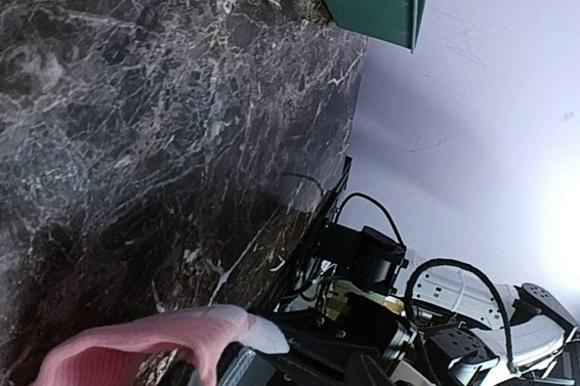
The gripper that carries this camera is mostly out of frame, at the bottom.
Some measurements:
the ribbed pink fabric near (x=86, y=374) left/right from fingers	left 7.5 cm
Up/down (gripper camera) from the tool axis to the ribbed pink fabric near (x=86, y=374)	down
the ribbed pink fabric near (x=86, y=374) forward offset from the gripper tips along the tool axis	1.4 cm
